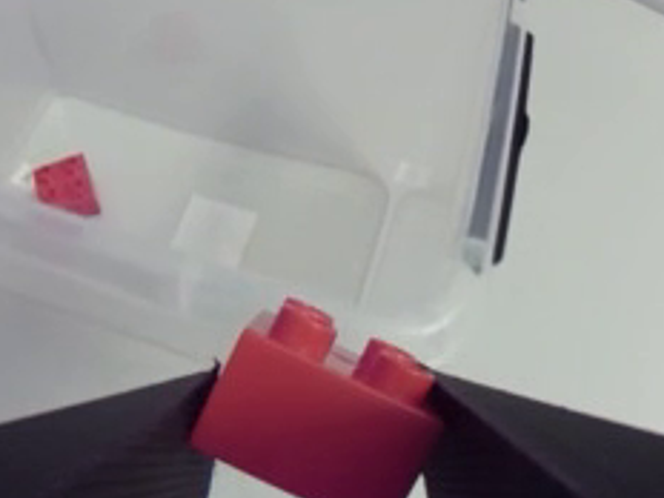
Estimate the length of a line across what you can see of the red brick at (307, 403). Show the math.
True size ≈ 3.2 cm
Endpoints: (225, 364), (424, 459)
Apparent size = √((424 - 225)² + (459 - 364)²) = 221 px
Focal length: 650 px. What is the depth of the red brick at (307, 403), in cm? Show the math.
Distance = focal length · true size / apparent size = 650 · 3.2 / 221 = 9.4 cm
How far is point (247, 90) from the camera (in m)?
0.347
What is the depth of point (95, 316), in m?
0.323
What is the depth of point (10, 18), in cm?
33.1
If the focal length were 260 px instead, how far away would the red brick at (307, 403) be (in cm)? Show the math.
Distance = focal length · true size / apparent size = 260 · 3.2 / 221 = 3.8 cm
